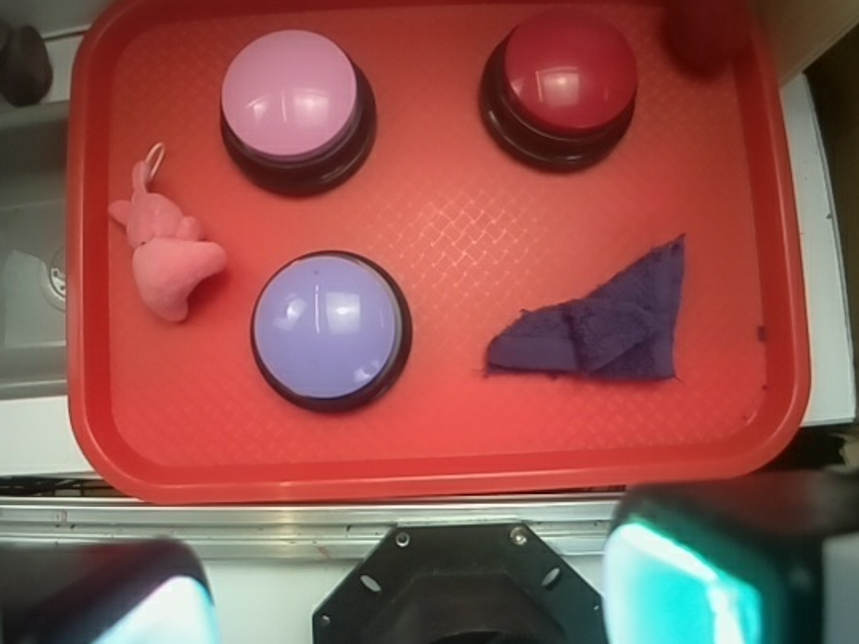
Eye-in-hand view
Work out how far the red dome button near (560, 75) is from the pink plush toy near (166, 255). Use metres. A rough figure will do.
0.22 m
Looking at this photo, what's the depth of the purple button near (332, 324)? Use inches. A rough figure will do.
10 in
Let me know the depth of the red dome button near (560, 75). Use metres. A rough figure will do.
0.27 m
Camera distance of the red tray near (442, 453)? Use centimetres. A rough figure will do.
29 cm
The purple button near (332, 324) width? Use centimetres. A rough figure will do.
8 cm
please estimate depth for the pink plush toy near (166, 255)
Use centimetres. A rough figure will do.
26 cm
